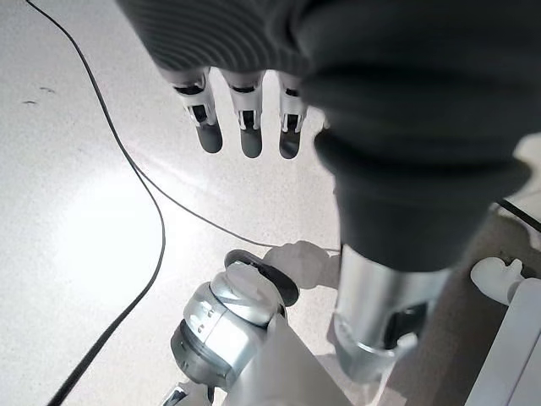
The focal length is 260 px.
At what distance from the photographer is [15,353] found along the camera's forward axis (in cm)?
57.7

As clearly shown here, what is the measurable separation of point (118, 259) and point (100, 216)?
0.108m

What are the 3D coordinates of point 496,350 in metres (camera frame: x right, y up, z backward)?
(0.479, -0.266, -0.551)

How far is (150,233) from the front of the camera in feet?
1.986

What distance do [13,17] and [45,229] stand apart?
513mm

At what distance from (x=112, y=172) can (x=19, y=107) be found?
25.7 centimetres

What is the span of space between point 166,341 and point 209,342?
0.418 m

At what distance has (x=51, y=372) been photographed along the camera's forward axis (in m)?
0.576

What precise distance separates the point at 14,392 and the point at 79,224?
1.278 feet

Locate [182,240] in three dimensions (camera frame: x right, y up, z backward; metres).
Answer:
(-0.202, -0.040, -0.614)

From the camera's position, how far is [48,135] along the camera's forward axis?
1.987 feet

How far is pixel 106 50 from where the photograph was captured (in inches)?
24.70

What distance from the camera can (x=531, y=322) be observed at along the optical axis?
1.700 feet

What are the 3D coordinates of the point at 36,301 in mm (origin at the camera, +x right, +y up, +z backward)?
(-515, -174, -584)

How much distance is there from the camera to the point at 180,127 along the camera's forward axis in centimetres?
62.7

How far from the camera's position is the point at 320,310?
0.640 metres

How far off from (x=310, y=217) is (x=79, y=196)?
21.46 inches

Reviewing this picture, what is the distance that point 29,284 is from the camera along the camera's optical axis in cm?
58.6
